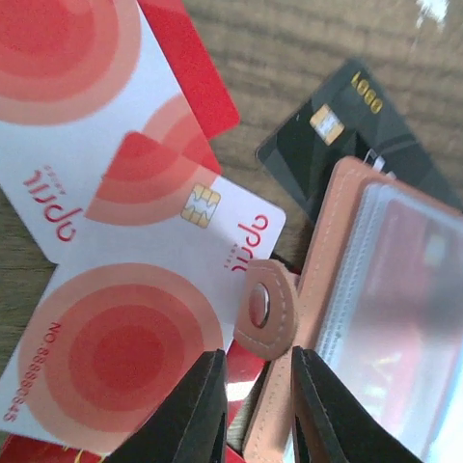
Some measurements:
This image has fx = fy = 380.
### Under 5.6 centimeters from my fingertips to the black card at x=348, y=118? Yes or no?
no

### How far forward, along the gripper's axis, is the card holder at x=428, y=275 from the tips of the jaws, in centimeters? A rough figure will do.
That'd be 4 centimeters.

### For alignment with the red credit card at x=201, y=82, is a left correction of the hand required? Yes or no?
yes

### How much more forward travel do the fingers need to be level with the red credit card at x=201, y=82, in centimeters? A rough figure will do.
Approximately 5 centimeters.

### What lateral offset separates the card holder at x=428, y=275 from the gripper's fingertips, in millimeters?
Estimate: 60 millimeters to the right.

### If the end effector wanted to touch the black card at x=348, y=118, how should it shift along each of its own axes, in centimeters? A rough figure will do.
Measured from the fingertips in the gripper frame, the black card at x=348, y=118 lies 3 centimeters to the right, 5 centimeters up and 6 centimeters forward.

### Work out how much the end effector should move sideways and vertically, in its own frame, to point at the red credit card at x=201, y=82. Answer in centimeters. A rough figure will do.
The gripper should go 2 centimeters to the left and 7 centimeters up.

